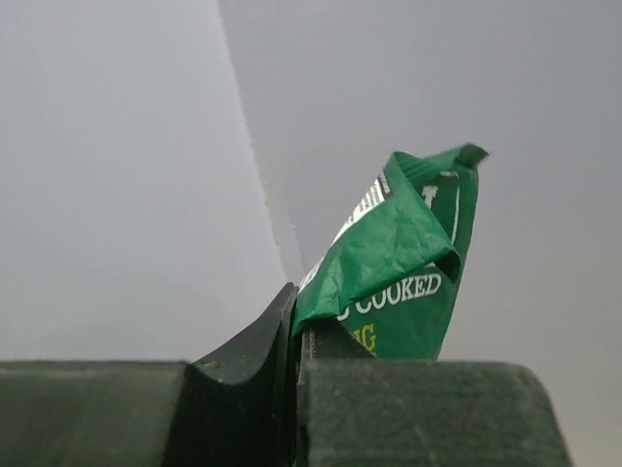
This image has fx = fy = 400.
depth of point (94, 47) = 292 millimetres
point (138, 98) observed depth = 324 millimetres
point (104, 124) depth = 295 millimetres
